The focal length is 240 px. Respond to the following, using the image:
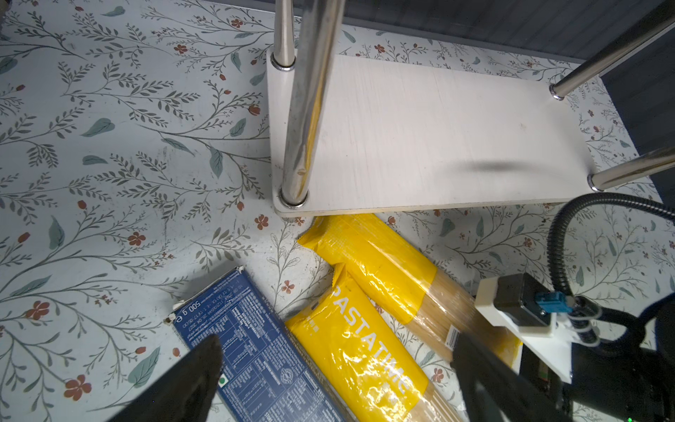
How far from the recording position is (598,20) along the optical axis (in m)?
0.535

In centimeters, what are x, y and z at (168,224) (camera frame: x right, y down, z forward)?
(-18.9, 1.5, 26.4)

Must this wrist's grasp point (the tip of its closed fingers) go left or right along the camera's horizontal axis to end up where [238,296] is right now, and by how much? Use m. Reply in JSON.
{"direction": "left", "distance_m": 0.097}

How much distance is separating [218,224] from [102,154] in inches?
5.76

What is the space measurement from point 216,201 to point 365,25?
402mm

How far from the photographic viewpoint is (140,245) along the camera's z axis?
0.251 metres

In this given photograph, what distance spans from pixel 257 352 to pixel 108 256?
0.588ft

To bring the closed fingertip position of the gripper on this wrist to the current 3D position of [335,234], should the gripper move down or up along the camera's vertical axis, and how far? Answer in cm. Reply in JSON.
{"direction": "up", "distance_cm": 2.4}

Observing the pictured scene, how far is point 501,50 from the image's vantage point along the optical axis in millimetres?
534

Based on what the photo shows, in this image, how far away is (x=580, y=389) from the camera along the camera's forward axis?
0.665 feet

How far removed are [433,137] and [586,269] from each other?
0.358 metres

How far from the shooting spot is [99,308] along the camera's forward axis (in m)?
0.229

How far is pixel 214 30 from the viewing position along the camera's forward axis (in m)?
0.349

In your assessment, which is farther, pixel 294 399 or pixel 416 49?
pixel 416 49

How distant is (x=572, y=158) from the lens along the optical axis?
1.215 feet

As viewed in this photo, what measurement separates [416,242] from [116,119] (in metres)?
0.404

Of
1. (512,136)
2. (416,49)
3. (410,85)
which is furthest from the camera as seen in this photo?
(416,49)

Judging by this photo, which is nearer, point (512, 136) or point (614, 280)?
point (512, 136)

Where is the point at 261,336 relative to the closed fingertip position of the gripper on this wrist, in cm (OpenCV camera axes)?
(-7.3, 6.2, 13.4)

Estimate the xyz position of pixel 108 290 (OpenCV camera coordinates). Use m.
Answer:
(-0.227, 0.074, 0.234)

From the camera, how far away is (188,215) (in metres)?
0.271

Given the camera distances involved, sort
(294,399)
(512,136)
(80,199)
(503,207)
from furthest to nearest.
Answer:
1. (503,207)
2. (512,136)
3. (80,199)
4. (294,399)

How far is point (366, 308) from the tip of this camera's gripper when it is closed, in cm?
18.1

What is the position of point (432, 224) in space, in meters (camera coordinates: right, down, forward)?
(0.139, 0.019, 0.350)

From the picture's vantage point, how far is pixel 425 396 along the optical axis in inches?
9.92

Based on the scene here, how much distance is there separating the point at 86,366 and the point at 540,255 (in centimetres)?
58.5
